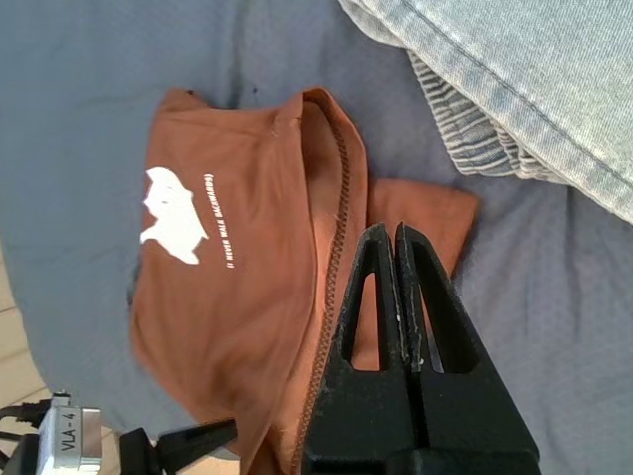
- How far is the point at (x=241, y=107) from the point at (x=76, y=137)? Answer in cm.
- roughly 19.2 cm
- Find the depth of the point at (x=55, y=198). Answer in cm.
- roughly 44.8 cm
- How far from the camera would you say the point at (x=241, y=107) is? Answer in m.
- roughly 0.341 m
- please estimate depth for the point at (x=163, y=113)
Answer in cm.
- roughly 33.1 cm
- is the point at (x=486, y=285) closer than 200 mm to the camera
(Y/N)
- N
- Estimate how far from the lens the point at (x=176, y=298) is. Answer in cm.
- roughly 35.4 cm
